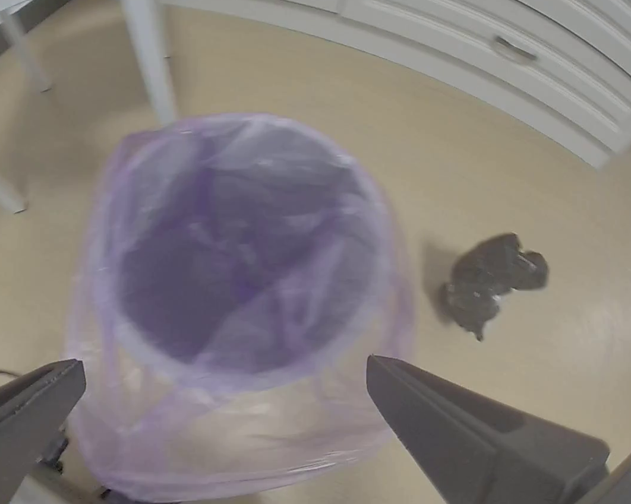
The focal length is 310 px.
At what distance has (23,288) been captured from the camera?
0.358m

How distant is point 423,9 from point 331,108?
315mm

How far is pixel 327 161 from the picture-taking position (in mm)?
261

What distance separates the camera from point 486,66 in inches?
24.66

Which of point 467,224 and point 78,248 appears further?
point 467,224

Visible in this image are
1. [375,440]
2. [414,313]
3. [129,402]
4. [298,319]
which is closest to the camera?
[298,319]

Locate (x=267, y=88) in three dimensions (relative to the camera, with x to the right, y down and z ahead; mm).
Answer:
(-88, -347, 601)

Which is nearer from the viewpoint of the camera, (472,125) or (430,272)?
(430,272)

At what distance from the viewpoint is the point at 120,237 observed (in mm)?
220

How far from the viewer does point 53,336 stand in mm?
350

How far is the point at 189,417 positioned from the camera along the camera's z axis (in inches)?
14.34

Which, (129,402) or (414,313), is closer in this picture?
(129,402)

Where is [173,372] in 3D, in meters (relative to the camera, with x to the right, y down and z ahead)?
(-0.083, 0.077, 0.172)

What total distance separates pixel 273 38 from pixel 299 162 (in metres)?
0.620

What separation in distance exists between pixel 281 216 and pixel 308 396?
0.851ft

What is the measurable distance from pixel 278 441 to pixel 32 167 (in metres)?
0.667

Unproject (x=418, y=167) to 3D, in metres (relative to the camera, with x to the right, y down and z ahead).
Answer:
(0.200, -0.153, 0.583)

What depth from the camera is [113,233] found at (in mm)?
210

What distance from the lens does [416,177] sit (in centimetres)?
57.4

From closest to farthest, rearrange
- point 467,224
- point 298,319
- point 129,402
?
point 298,319 → point 129,402 → point 467,224

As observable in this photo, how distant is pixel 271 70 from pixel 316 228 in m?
0.531

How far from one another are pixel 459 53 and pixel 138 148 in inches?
28.80

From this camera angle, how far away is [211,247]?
1.044 ft
